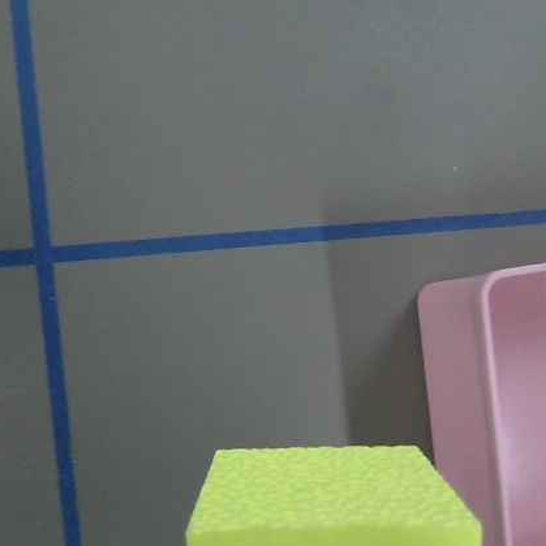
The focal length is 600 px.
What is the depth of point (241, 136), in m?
0.384
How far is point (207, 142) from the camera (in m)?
0.380
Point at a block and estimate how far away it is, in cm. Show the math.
Location: (305, 534)
Opposite edges: (186, 535), (481, 535)
Apparent size = 481 - 186 = 295 px
Real size ≈ 4.6 cm
Depth = focal length * real size / apparent size = 600 * 4.6 / 295 = 9.4 cm
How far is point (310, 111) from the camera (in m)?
0.393
